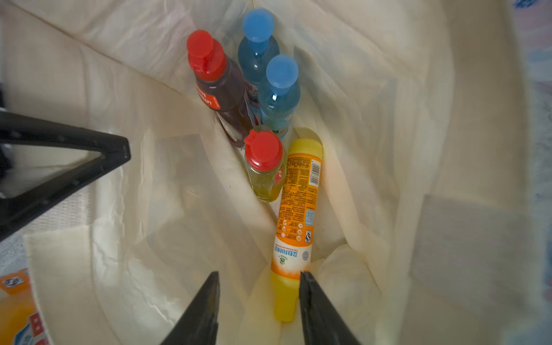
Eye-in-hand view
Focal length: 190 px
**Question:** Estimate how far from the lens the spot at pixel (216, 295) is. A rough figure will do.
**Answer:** 9 cm

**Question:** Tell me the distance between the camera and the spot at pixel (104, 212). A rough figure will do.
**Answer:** 15 cm

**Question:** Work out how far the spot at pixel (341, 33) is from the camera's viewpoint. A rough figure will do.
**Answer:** 15 cm

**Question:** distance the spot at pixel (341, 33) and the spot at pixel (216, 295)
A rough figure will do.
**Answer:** 18 cm

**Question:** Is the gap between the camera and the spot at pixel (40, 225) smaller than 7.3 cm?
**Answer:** Nope

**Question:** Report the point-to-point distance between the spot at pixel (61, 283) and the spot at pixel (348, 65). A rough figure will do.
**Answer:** 27 cm

